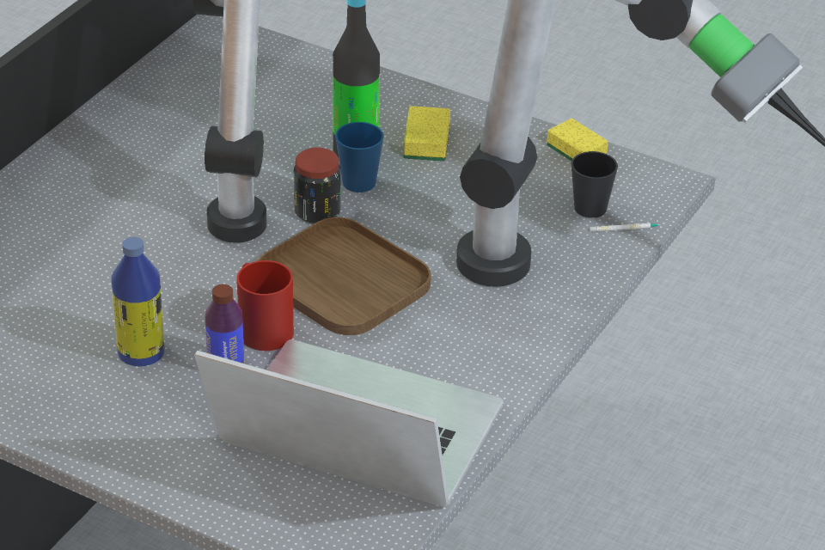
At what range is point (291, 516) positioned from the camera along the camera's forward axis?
2.881 meters

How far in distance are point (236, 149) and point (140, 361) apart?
373 millimetres

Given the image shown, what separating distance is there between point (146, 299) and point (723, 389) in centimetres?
175.4

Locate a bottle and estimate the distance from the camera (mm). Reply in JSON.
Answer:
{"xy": [137, 307], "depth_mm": 3046}

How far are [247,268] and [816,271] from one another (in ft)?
6.543

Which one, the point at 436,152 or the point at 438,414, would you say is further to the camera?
the point at 436,152

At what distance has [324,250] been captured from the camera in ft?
10.942

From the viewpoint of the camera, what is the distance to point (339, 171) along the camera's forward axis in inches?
132.32

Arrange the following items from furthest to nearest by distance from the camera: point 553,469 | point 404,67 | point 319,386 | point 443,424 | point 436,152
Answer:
point 404,67, point 553,469, point 436,152, point 443,424, point 319,386

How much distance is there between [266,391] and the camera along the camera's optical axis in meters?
2.824

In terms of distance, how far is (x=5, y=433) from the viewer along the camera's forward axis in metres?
2.997

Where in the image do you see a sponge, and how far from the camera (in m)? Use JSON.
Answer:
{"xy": [575, 139], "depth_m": 3.535}

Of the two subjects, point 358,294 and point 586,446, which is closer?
point 358,294

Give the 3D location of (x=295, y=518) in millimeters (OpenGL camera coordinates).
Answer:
(-158, -329, -2878)

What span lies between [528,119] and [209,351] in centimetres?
57.5

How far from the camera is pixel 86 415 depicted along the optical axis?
119.29 inches

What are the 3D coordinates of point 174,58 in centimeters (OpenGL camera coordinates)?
(-42.1, 38.3, -376.4)

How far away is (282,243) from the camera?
3.321 metres

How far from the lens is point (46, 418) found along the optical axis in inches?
119.06
